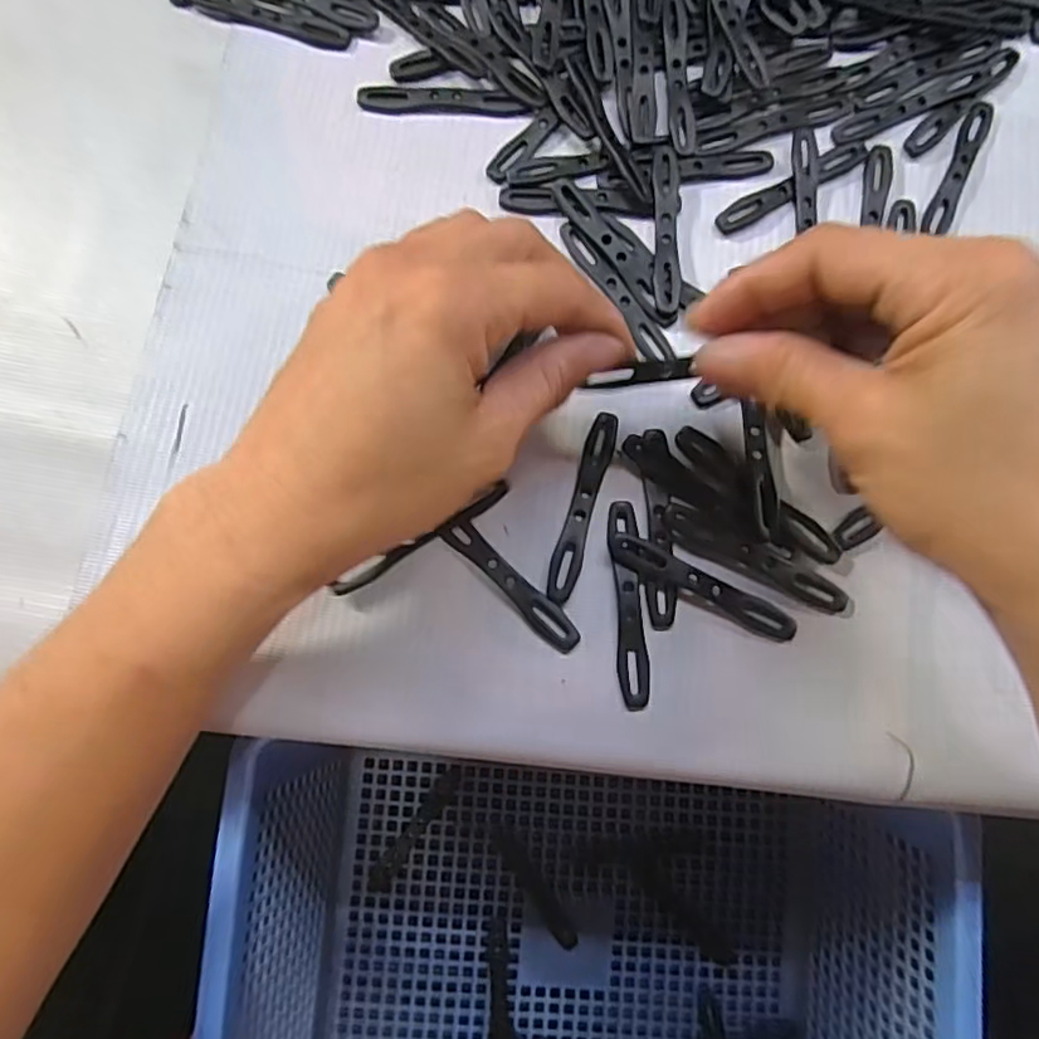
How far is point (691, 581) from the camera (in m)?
0.24
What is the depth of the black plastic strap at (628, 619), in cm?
24.3
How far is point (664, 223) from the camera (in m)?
0.27
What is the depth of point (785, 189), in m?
0.27
